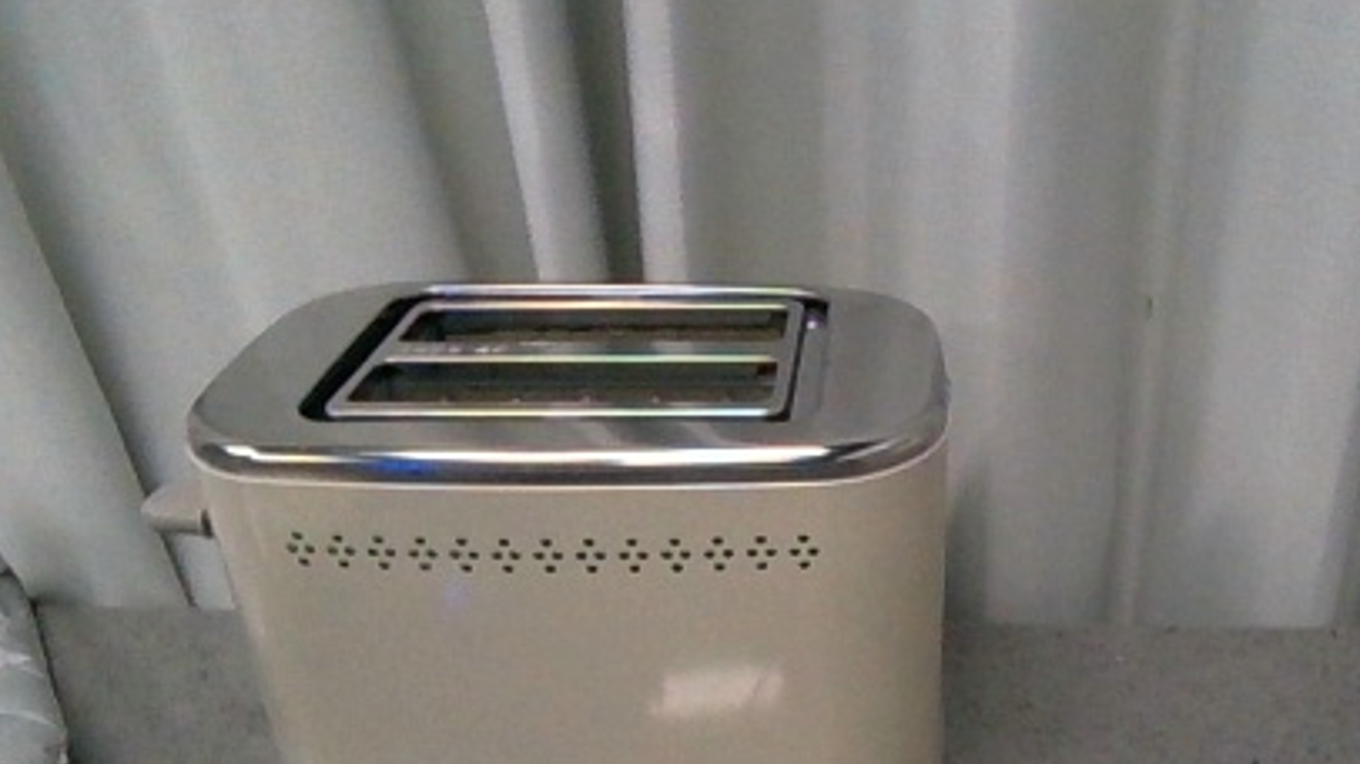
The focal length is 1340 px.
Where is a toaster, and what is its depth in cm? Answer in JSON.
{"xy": [581, 554], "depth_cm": 41.7}
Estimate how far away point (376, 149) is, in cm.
54.8
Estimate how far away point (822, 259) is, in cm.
62.3
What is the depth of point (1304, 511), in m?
0.625
